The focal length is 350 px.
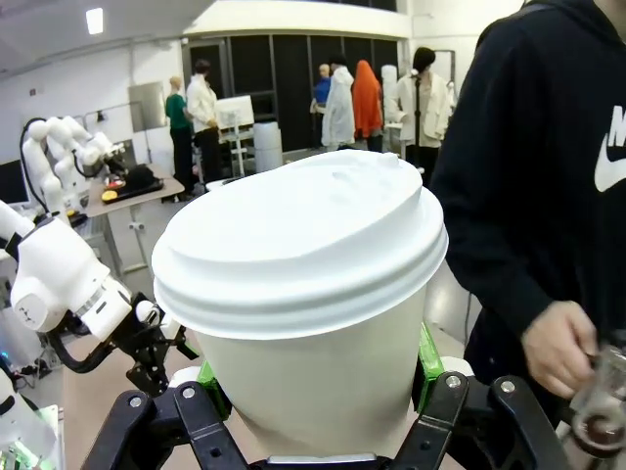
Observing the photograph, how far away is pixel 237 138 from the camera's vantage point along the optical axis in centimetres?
514.5

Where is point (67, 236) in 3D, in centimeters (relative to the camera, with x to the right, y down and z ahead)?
(-34.0, -1.0, 41.1)

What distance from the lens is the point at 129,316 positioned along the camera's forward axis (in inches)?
17.29

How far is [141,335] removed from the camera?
458 mm

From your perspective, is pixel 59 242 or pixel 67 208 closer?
pixel 59 242

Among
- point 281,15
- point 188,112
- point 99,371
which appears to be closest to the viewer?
point 99,371

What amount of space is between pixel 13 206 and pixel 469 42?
7.426m

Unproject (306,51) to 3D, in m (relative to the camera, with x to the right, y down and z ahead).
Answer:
(-0.133, -3.889, 6.527)

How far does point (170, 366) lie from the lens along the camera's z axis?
69.4cm

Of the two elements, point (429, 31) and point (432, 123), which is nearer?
point (432, 123)

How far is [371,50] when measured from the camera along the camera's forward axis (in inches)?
279.41

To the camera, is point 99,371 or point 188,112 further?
point 188,112

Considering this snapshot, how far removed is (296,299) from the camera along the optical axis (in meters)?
0.069

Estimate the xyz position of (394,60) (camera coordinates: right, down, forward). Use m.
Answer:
(1.907, -4.285, 7.461)

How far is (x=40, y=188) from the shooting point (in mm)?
1573

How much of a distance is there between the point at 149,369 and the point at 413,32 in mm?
8239

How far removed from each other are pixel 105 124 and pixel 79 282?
6306 mm

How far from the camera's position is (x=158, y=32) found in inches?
193.82

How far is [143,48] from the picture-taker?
517.5 cm

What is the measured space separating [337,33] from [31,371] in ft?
24.596

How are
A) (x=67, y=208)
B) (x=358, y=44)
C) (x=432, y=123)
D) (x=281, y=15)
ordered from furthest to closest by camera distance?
1. (x=358, y=44)
2. (x=281, y=15)
3. (x=432, y=123)
4. (x=67, y=208)

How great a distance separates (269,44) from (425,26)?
3343mm

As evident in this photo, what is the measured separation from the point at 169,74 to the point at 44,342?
5339mm
